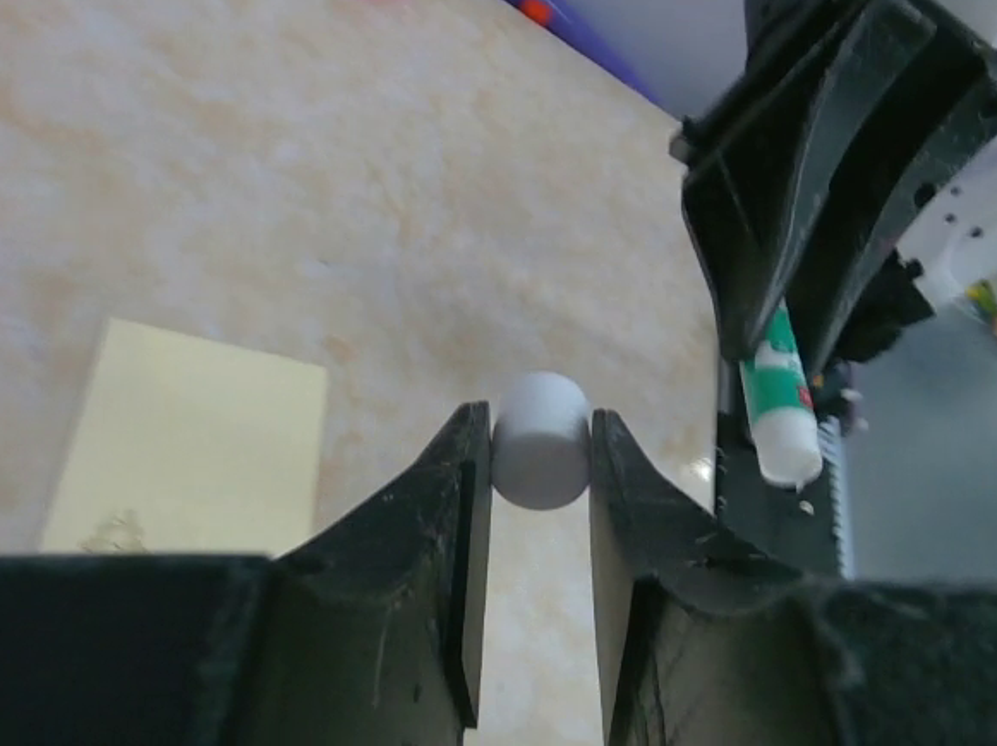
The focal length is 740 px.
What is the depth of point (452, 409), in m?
0.445
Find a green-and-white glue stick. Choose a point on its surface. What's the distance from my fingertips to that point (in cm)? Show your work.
Where the fingertips would meet: at (537, 431), depth ≈ 14.9 cm
Green-and-white glue stick: at (774, 385), depth ≈ 23.1 cm
Forward = object depth − fingertip depth = 23.1 − 14.9 = 8.2 cm
Right of the fingertips ≈ 7.4 cm
Down from the fingertips ≈ -0.4 cm
Total distance = √(forward² + right² + down²) = √(8.2² + 7.4² + (-0.4)²) = 11.1 cm
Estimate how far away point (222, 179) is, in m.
0.437
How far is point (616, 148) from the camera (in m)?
0.674
